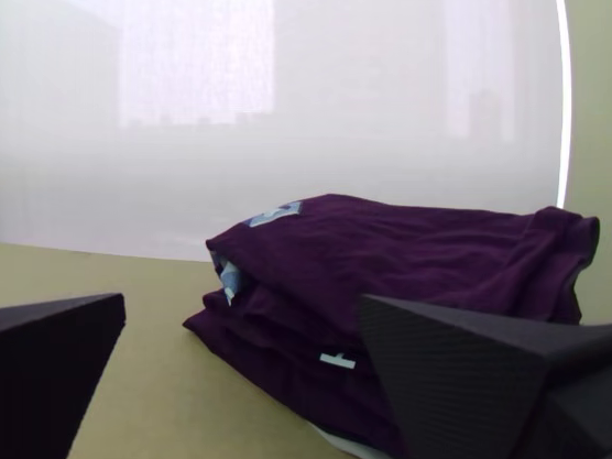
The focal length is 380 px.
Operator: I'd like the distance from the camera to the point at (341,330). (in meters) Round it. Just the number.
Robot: 0.22
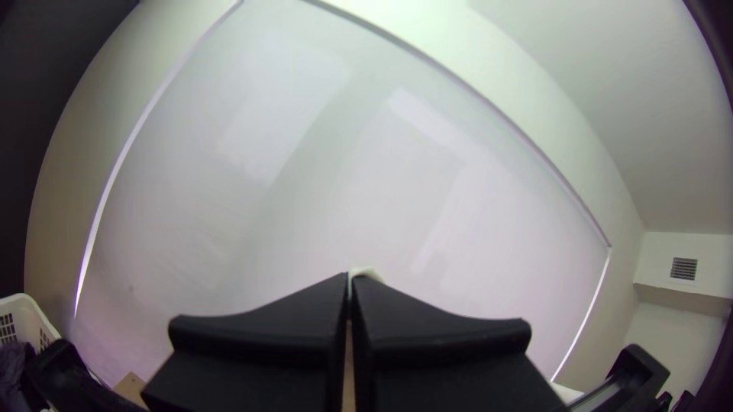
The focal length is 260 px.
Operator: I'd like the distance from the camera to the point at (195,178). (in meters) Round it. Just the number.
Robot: 0.61
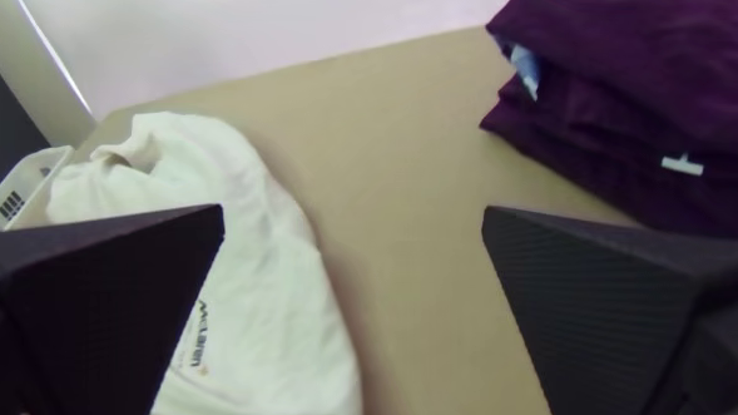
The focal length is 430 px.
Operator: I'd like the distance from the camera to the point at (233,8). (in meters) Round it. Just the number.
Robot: 0.71
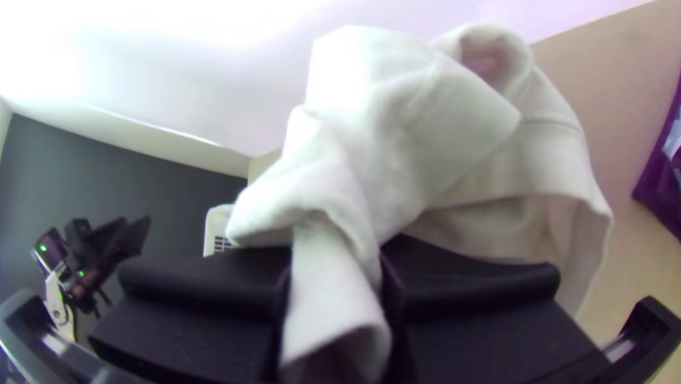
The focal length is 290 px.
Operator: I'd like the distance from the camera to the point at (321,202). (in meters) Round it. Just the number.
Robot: 0.07
